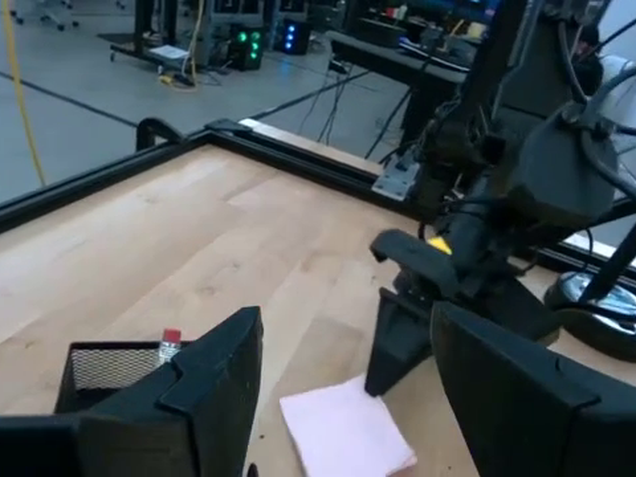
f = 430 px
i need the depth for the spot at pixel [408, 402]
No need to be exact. roughly 34 cm
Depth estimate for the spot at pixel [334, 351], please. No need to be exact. roughly 37 cm
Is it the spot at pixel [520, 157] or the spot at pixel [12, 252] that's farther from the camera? the spot at pixel [12, 252]
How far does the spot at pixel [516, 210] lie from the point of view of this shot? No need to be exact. roughly 29 cm
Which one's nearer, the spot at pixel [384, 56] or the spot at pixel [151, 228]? the spot at pixel [151, 228]
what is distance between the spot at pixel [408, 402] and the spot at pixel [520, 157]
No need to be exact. roughly 20 cm
